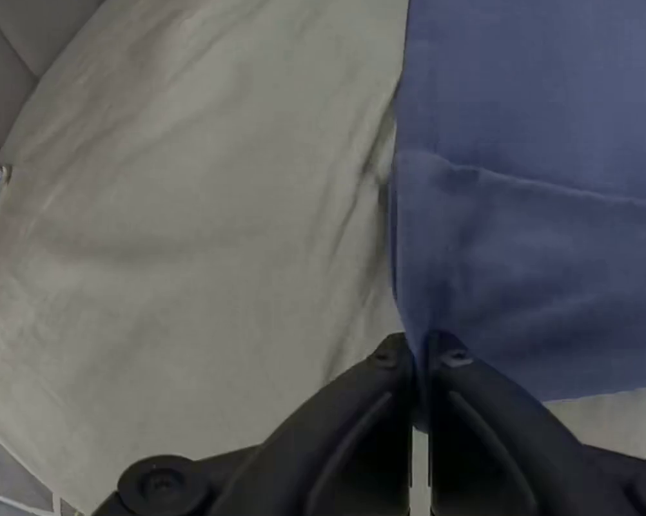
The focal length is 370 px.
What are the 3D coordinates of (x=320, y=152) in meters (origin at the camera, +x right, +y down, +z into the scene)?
(-0.002, -0.052, 0.179)

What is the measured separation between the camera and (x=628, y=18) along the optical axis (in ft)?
0.517

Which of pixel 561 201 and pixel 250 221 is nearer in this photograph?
pixel 561 201

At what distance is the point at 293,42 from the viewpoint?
217 mm

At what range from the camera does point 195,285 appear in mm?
172

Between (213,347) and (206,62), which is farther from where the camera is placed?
(206,62)

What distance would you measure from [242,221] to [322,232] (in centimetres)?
4.2

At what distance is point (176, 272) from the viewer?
17.7 cm

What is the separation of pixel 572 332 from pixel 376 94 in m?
0.155

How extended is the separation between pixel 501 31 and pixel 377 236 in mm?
162

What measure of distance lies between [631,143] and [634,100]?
3.5 centimetres

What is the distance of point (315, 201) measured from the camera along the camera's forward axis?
6.68 inches

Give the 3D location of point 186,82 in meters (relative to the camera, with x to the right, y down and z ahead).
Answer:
(-0.102, -0.115, 0.230)

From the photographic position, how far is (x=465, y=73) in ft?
0.581

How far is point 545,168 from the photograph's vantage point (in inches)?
5.83

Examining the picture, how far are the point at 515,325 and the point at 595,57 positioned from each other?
17.7 centimetres

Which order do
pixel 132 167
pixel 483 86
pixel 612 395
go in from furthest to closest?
1. pixel 132 167
2. pixel 483 86
3. pixel 612 395

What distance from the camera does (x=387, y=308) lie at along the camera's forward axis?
5.79 inches

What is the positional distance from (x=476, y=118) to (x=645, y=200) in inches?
3.92

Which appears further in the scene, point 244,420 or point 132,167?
point 132,167

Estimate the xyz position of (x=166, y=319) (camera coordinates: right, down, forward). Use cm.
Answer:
(-7.6, 3.1, 16.9)

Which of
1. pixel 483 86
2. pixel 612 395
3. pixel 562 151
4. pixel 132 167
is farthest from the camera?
pixel 132 167

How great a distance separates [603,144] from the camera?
0.143 meters
